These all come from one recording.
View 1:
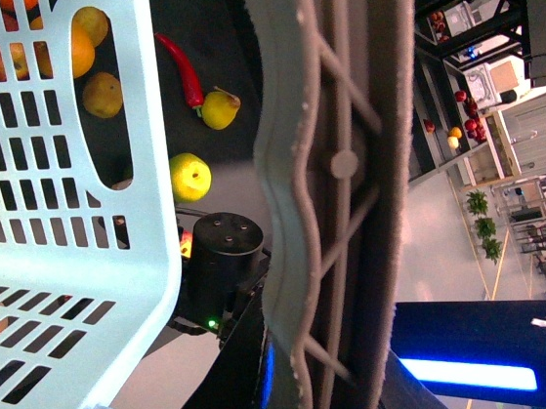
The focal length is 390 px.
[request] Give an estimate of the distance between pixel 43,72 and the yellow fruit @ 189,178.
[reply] about 367 mm
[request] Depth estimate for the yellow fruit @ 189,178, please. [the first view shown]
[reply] about 602 mm
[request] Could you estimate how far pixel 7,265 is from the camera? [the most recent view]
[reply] about 260 mm
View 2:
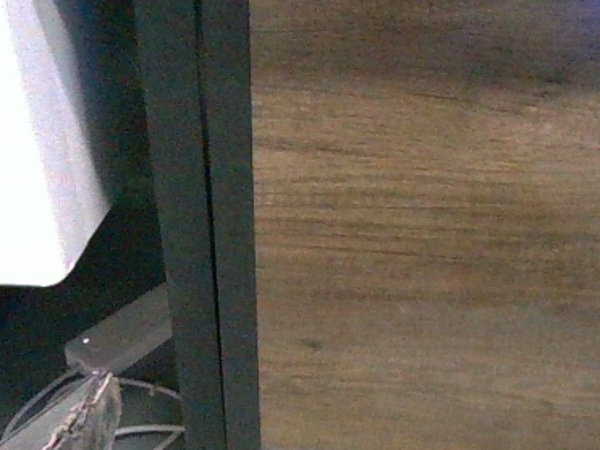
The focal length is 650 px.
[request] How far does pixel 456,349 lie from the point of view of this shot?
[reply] about 477 mm
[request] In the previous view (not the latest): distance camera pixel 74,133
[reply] about 243 mm
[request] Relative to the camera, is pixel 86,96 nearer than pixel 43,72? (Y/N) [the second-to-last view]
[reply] N
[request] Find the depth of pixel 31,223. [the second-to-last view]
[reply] about 264 mm
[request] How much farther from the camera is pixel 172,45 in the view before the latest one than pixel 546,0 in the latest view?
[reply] 381 mm
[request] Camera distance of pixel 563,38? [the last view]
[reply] about 352 mm
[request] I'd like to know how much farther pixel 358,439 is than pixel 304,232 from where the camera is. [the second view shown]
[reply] about 120 mm
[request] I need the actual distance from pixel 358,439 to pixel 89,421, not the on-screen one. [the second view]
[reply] about 493 mm
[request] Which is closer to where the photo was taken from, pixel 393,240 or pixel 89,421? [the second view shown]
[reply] pixel 89,421
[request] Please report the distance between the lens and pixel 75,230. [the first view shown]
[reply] about 266 mm
